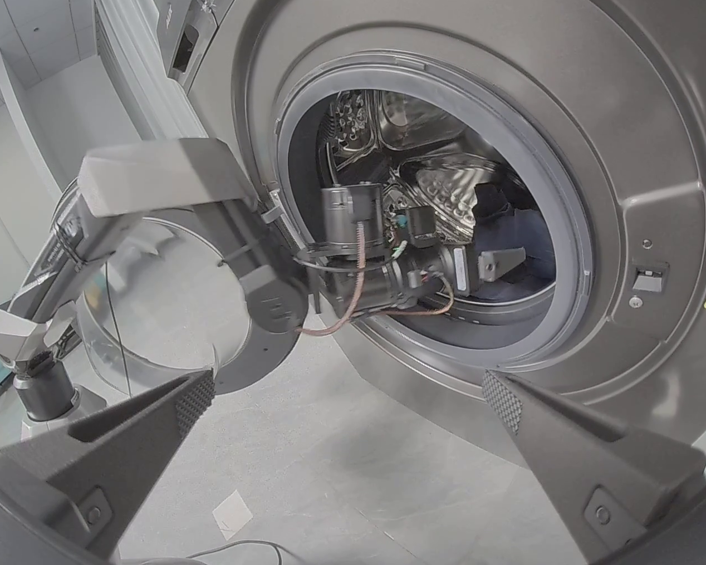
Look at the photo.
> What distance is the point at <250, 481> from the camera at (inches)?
Maybe 24.2 in.
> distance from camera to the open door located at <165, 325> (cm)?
It's roughly 43.8 cm from the lens.
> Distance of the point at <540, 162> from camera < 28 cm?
yes
